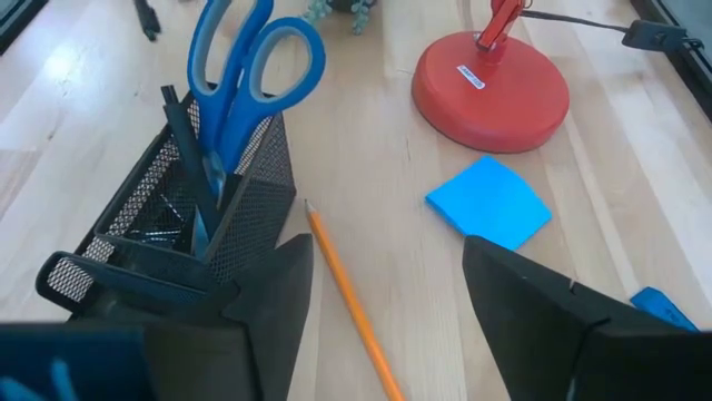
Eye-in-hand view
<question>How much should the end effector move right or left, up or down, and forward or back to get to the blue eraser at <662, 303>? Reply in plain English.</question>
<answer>In the tool frame, the blue eraser at <662, 303> is offset from the fingertips by 21cm right, 10cm down and 12cm forward.</answer>
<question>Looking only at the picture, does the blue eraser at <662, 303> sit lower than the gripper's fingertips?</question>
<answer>Yes.</answer>
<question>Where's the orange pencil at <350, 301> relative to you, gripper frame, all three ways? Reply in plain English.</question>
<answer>To touch the orange pencil at <350, 301>, the robot must shift its gripper 1cm left, 9cm down and 11cm forward.</answer>
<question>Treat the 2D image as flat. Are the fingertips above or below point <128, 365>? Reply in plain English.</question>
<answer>In the 2D image, the fingertips are above point <128, 365>.</answer>
